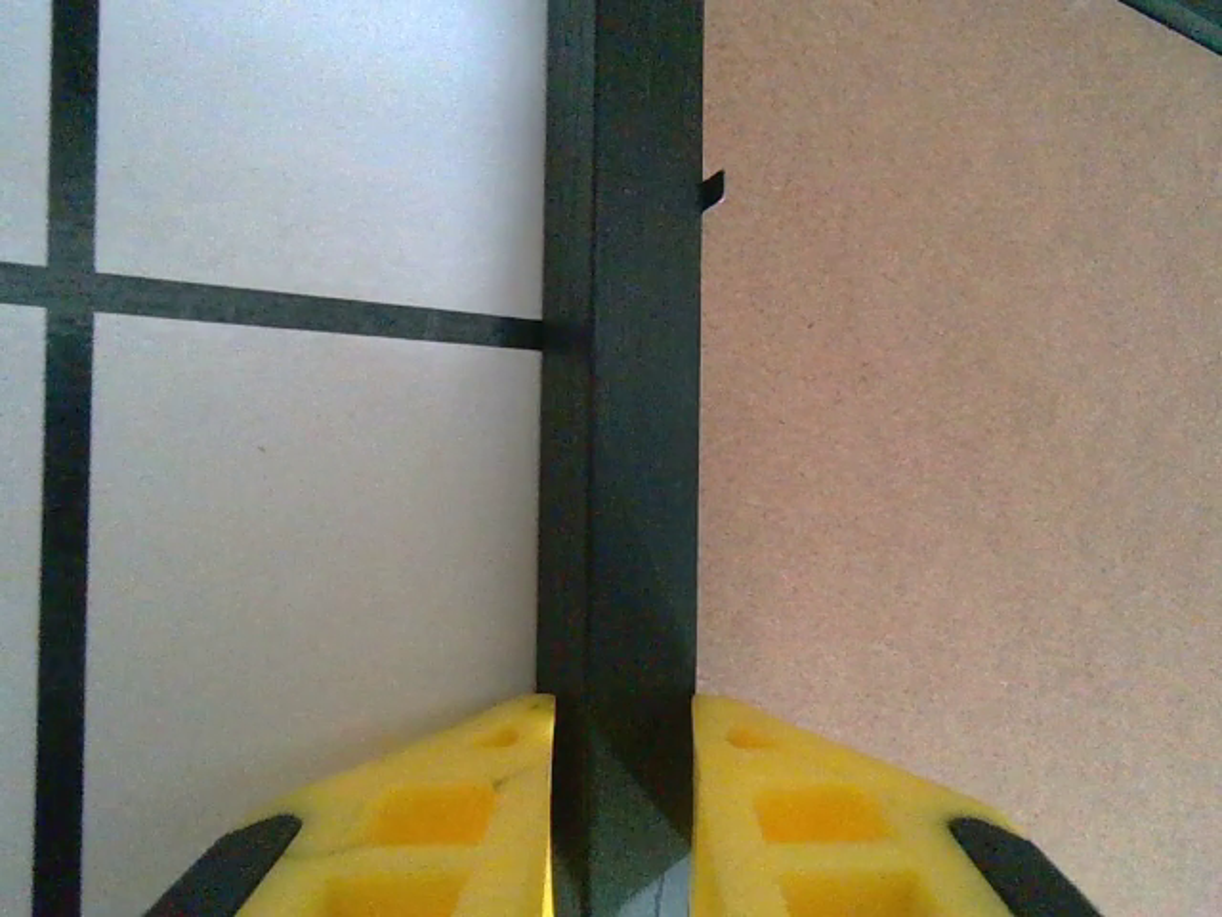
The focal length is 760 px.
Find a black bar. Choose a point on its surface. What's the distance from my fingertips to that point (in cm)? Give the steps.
Where the fingertips would meet: at (618, 738), depth: about 9.4 cm
Black bar: at (625, 58), depth: about 9.1 cm
Ahead = object depth - fingertip depth = 9.1 - 9.4 = -0.3 cm
Right of the fingertips: about 0.1 cm
Down from the fingertips: about -8.3 cm
Straight-line distance = sqrt(ahead^2 + right^2 + down^2) = sqrt((-0.3)^2 + 0.1^2 + (-8.3)^2) = 8.3 cm
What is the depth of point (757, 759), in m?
0.075
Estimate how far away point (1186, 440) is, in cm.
16.8
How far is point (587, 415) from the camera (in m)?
0.089
